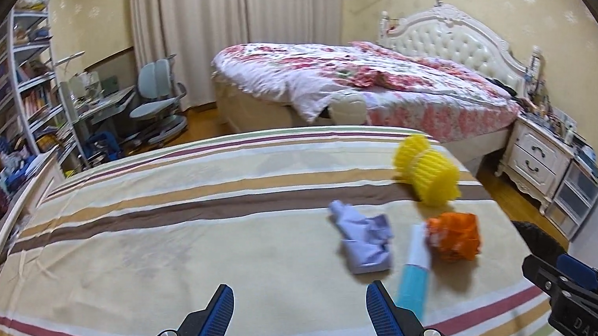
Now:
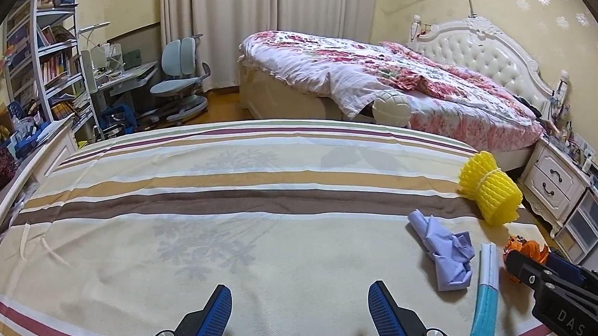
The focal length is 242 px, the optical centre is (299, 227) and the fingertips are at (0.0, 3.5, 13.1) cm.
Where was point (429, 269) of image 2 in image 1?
[346, 254]
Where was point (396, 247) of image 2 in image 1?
[313, 237]
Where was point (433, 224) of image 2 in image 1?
[348, 211]
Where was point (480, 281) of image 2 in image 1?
[406, 262]
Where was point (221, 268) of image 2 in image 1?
[166, 267]
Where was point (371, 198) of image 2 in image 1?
[297, 196]
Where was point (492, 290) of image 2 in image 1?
[419, 270]
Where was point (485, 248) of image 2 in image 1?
[414, 229]
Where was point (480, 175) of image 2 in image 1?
[410, 158]
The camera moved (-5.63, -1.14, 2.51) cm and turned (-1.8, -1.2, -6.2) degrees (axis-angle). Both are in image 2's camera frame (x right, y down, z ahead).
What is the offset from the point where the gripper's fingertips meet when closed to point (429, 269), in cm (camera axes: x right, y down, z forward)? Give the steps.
Match in image 1: (346, 254)
Lens distortion: too large to triangulate
Estimated depth ≈ 15.5 cm
Right of the camera ≈ 9.4 cm
Down from the camera ≈ 3.0 cm
From the fingertips = (right, down, depth) − fingertips = (9.4, 3.0, 15.5) − (0.0, 3.5, 13.1) = (9.4, -0.5, 2.4) cm
Between the fingers? no
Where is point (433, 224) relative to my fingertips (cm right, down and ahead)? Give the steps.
Match in image 1: (348, 211)
Lens distortion: too large to triangulate
Estimated depth ≈ 15.9 cm
Right of the camera ≈ 9.9 cm
Down from the camera ≈ -0.2 cm
From the fingertips = (right, down, depth) − fingertips = (9.9, -0.2, 15.9) − (0.0, 3.5, 13.1) = (9.9, -3.7, 2.8) cm
Between the fingers? no
